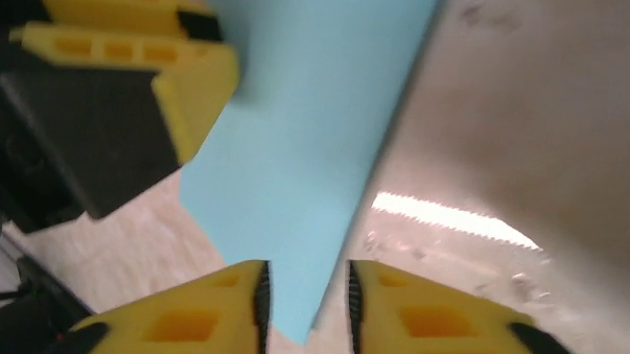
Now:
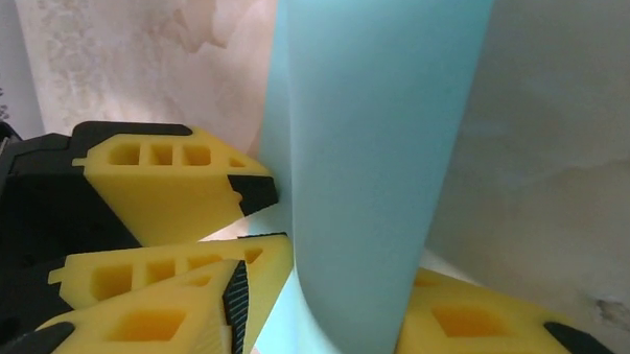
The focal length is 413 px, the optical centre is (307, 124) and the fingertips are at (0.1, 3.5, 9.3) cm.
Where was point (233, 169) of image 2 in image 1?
[180, 6]
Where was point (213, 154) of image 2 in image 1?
out of view
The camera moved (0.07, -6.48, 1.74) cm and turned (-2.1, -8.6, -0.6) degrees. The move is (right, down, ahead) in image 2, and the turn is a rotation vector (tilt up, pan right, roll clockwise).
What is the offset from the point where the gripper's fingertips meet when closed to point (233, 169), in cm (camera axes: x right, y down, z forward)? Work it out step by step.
Same point in image 1: (180, 6)
Lens distortion: small
With the camera's turn undone = (180, 6) rotated by (2.1, 8.6, 0.6) degrees = (246, -7)
Parallax in y = -7 - 169 = -176 px
Pixels from centre = -7 - 124 = -131 px
Depth = (focal length × move down - pixels from centre × move ahead) / parallax = (413 × (-6.48) - (-131) × 1.74) / (-176) = (-2676.24 - (-227.94)) / (-176) = -2448.3 / (-176) = 13.9 cm
Right of the camera = (x - centre x) × depth / focal length = (233 - 307) × 13.9 / 413 = -2.5 cm
Down from the camera = (y - centre y) × depth / focal length = (169 - 124) × 13.9 / 413 = 1.5 cm
Offset = (right, down, depth) - fingertips = (-2.5, 1.5, 13.9) - (0.1, 3.5, 9.3) = (-2.6, -2.0, 4.6) cm
Between the fingers? no
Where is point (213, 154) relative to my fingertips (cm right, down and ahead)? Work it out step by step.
Same point in image 1: out of view, so can't triangulate
Depth ≈ 14.6 cm
Right of the camera = (x - centre x) × depth / focal length = (213 - 307) × 14.6 / 413 = -3.3 cm
Down from the camera = (y - centre y) × depth / focal length = (154 - 124) × 14.6 / 413 = 1.1 cm
Offset = (right, down, depth) - fingertips = (-3.3, 1.1, 14.6) - (0.1, 3.5, 9.3) = (-3.4, -2.4, 5.3) cm
Between the fingers? no
